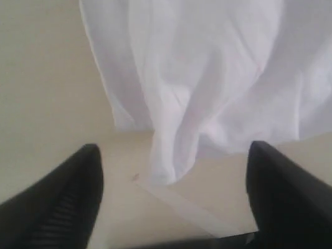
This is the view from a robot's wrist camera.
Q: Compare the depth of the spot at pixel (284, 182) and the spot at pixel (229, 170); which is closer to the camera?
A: spot at pixel (284, 182)
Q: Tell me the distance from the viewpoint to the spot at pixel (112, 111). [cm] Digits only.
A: 23.8
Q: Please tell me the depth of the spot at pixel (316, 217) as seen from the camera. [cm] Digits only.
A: 7.8
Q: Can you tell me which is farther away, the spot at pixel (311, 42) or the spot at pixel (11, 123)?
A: spot at pixel (11, 123)
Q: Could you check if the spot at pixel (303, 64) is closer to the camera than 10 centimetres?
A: no
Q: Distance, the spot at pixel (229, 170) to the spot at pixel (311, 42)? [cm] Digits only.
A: 11.3
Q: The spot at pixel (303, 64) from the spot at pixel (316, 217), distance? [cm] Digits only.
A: 15.4
